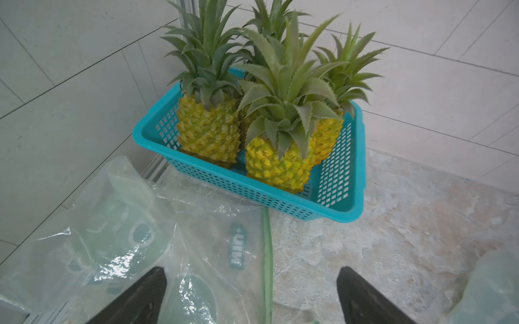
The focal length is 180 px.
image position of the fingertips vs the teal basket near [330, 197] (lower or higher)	lower
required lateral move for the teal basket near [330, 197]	right
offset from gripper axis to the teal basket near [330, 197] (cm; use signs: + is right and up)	(12.9, -8.5)
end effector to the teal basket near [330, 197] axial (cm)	18.3
